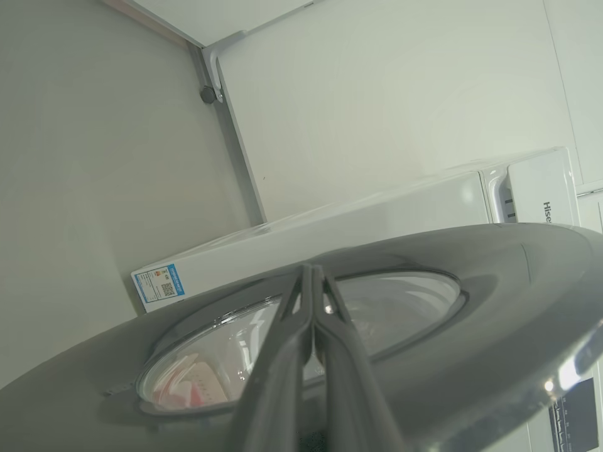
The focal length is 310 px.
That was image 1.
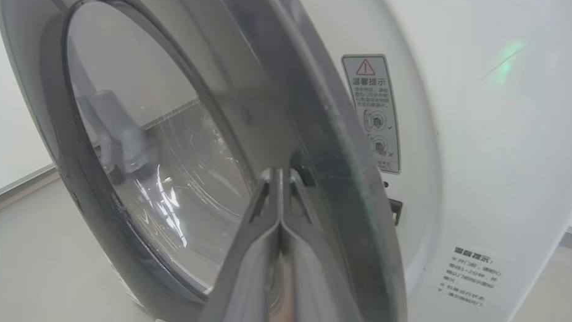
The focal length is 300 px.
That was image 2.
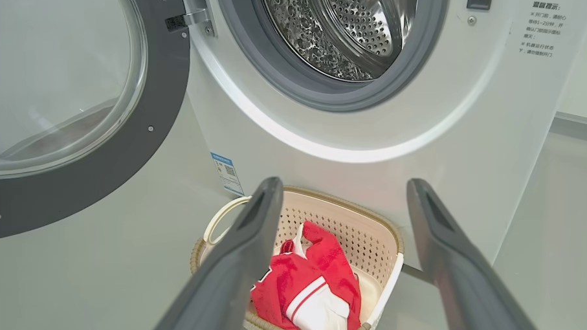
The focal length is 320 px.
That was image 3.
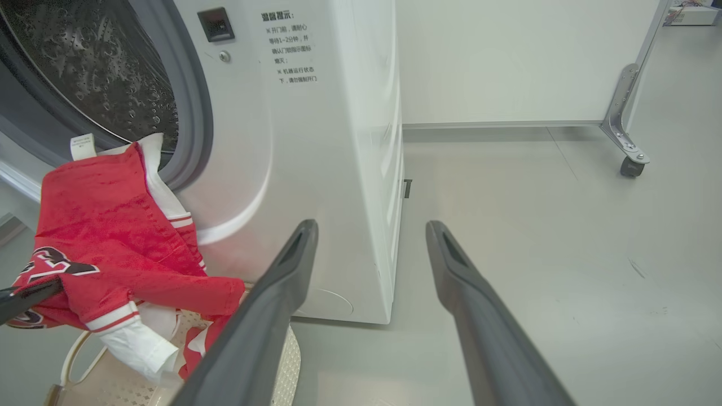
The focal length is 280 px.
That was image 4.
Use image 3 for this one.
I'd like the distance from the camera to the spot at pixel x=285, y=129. About 49.1cm from the camera.
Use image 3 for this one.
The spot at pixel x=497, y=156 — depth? I'd estimate 31.0cm.
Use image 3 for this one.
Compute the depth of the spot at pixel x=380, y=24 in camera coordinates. Depth: 61.2cm.
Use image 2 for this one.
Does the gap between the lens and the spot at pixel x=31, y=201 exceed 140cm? no
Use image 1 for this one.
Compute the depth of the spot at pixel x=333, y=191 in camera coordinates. Roughly 90.4cm.
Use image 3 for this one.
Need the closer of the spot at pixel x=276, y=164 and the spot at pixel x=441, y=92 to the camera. The spot at pixel x=441, y=92 is the nearer one.
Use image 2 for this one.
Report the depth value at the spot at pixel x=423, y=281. Roughly 19.5cm.
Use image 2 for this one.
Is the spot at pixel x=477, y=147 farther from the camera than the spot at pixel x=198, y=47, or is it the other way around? The spot at pixel x=477, y=147 is the more distant one.
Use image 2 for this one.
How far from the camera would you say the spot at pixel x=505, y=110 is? The spot at pixel x=505, y=110 sits about 13.0cm away.
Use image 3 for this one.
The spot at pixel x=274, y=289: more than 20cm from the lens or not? yes
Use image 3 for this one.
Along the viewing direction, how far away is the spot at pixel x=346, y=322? Somewhere near 40.6cm.
